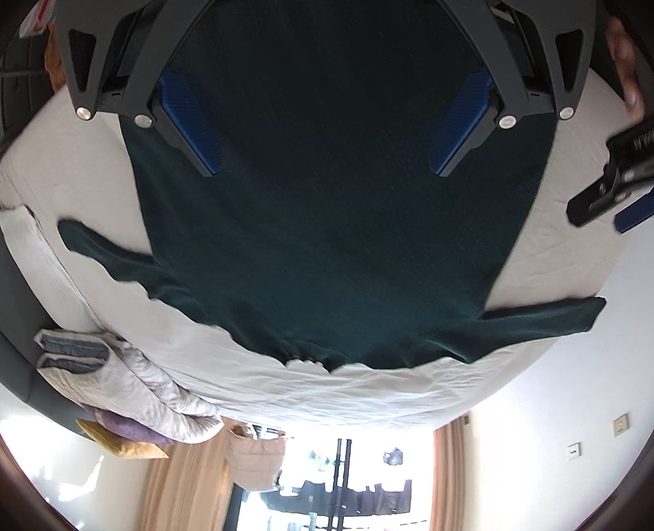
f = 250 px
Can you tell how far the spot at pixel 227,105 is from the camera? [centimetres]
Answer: 19.0 centimetres.
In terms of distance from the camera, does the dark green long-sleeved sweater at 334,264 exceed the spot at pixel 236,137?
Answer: Yes.
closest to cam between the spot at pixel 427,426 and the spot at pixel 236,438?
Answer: The spot at pixel 427,426.
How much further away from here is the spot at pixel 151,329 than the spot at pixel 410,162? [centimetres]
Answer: 39.9 centimetres.
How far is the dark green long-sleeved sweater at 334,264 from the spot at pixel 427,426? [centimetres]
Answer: 106.5 centimetres.
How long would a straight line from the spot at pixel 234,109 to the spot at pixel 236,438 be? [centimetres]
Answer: 260.2 centimetres.
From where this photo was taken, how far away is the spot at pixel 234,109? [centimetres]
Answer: 19.2 centimetres.
